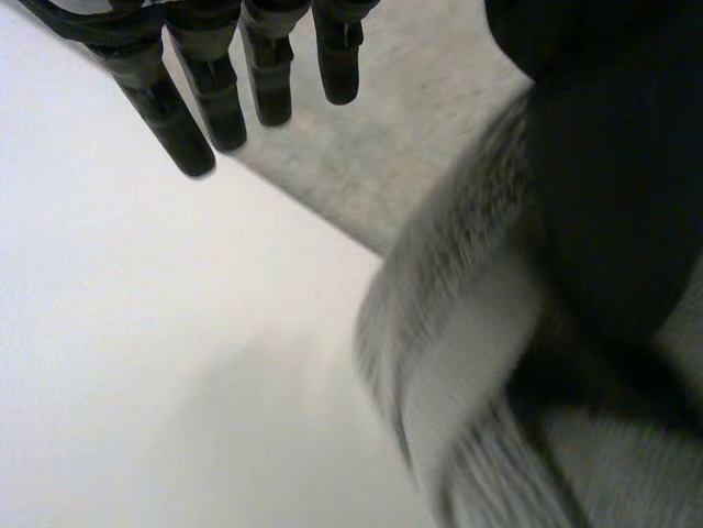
Can you tell how far the surface at [367, 209] is from the camera in centimetres?
Answer: It's 49.0 cm away.
Can you tell how far the surface at [222, 284] is from the camera in centimetres?
Answer: It's 42.9 cm away.
Can you tell how far the surface at [464, 110] is from the camera in centimetres?
Answer: It's 43.8 cm away.
Can you tell how far the surface at [438, 89] is from the camera in centimetres?
Answer: It's 43.7 cm away.
Can you tell how far the surface at [332, 249] is from the camera in centimetres?
Answer: It's 47.3 cm away.
Can you tell how far the surface at [347, 128] is from the camera in centimetres?
Answer: It's 46.5 cm away.
Tell me the distance from the camera to the surface at [303, 187]. I need it in centimetres.
Answer: The depth is 49.3 cm.
